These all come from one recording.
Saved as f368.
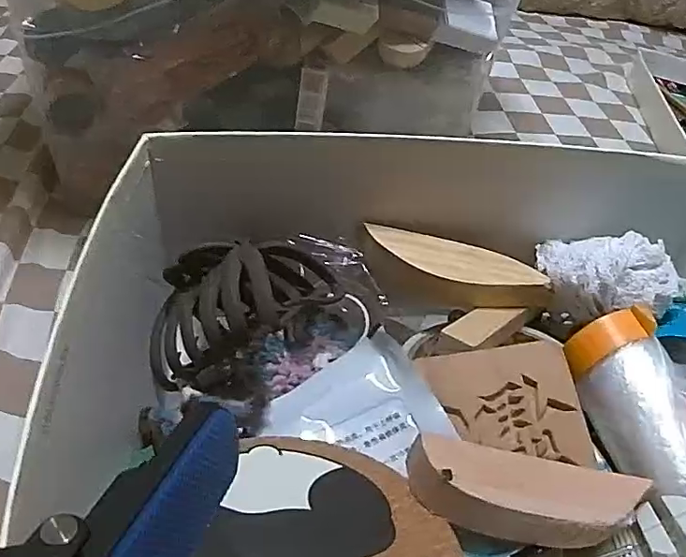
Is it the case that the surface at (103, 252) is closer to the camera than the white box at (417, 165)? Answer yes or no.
Yes
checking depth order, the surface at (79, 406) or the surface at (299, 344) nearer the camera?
The surface at (79, 406)
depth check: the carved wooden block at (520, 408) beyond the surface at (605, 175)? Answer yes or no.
No
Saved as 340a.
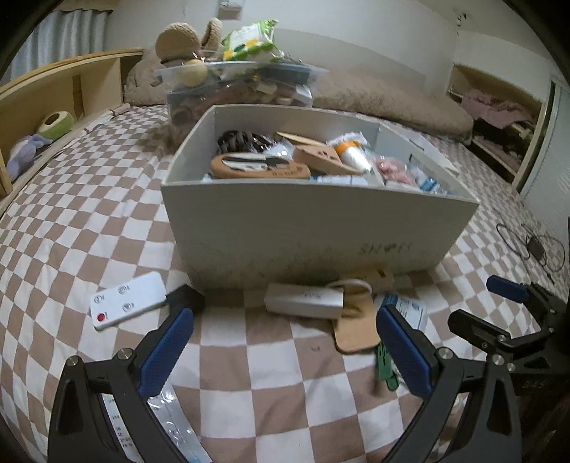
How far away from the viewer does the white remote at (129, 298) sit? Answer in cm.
16.1 centimeters
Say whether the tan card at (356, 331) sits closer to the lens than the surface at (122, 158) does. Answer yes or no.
Yes
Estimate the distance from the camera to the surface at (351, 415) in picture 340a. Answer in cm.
12.3 centimeters
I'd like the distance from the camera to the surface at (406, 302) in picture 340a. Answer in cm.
19.9 centimeters
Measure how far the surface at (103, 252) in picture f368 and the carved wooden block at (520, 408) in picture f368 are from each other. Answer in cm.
16.4 centimeters
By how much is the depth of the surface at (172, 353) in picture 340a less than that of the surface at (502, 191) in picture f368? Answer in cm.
19.3 centimeters
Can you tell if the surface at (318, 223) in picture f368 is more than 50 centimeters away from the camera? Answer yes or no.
No
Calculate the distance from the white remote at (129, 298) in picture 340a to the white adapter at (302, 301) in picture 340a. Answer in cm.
15.8 centimeters
